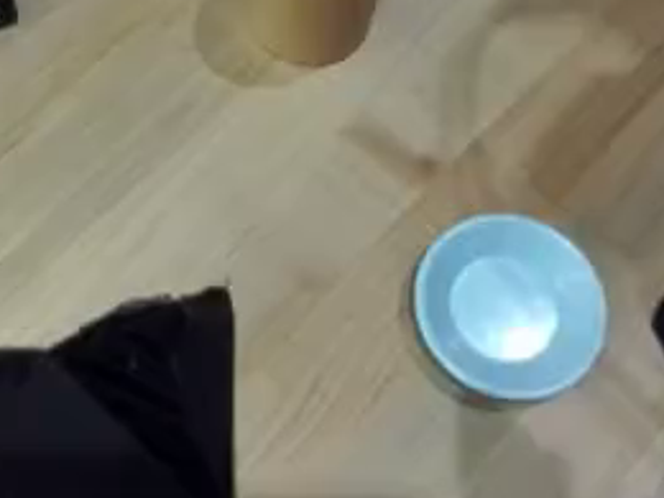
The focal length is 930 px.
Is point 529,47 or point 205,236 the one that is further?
point 529,47

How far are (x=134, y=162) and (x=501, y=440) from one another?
0.192 m

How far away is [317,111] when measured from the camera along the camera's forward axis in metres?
0.422

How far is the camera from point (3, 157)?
0.390m

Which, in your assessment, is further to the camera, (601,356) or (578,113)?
(578,113)

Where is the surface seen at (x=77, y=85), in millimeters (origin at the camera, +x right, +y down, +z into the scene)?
(-114, -73, 407)

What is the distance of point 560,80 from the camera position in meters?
0.446

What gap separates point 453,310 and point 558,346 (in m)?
0.044

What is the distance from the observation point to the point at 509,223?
0.403 meters

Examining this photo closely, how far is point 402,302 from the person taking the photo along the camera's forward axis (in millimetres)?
395

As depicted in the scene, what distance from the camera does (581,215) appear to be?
1.386ft

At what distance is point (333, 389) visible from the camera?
377 mm

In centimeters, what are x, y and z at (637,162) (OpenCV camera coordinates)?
(13.6, -3.9, 43.6)

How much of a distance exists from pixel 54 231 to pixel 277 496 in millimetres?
142

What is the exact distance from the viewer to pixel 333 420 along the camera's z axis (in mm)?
373

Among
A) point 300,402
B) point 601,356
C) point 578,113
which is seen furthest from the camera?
point 578,113

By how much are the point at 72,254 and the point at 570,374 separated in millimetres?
208

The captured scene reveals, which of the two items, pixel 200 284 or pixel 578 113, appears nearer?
pixel 200 284

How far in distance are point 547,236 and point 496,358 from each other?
5.7cm

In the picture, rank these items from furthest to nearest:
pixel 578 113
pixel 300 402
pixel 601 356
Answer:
pixel 578 113, pixel 601 356, pixel 300 402

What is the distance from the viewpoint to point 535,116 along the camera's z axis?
17.21 inches

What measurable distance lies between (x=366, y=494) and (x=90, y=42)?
23.2cm

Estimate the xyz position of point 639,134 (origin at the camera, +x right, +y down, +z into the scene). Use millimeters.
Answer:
(139, -53, 442)
